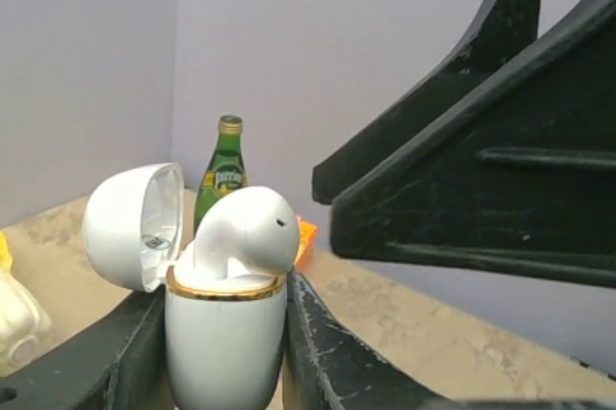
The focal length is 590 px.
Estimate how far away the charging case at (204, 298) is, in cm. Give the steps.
Physical size ≈ 4.9 cm
Edges: (127, 170), (268, 403)
Size in the image = √((268 − 127)² + (403 − 170)²) = 272 px
Distance = focal length × physical size / size in the image = 590 × 4.9 / 272 = 10.6 cm
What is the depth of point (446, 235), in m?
0.124
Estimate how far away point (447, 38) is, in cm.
66.7
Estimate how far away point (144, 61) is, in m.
0.868
